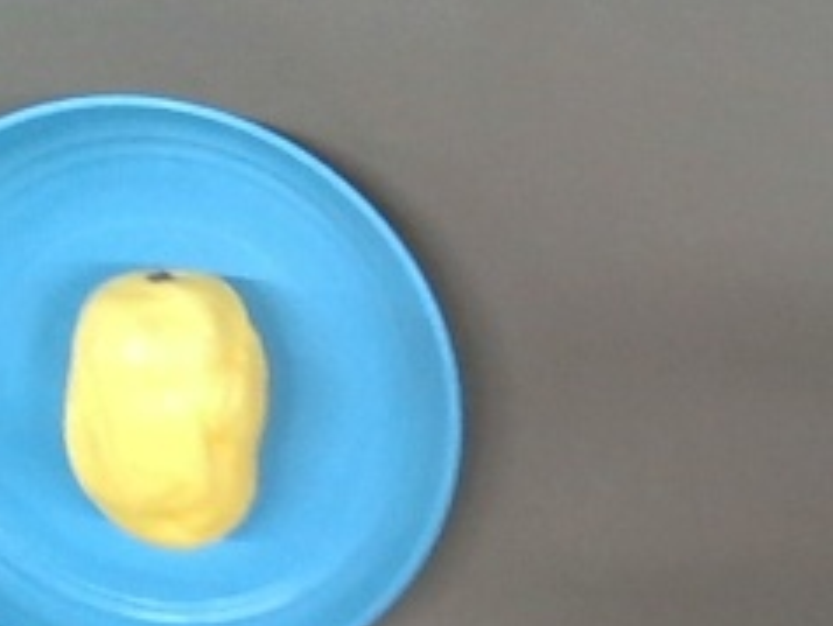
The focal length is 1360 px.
Can the hand, opened 0.1 metres, get around the yellow potato?
[A] No
[B] Yes
=> [B] Yes
Tell me the distance from the camera to the blue plate.
[A] 0.943 metres
[B] 0.631 metres
[C] 0.422 metres
=> [C] 0.422 metres
Actual length of the yellow potato, please.
[A] 0.412 metres
[B] 0.242 metres
[C] 0.143 metres
[D] 0.084 metres
=> [D] 0.084 metres
The yellow potato is how far from the camera?
[A] 0.397 metres
[B] 0.271 metres
=> [A] 0.397 metres
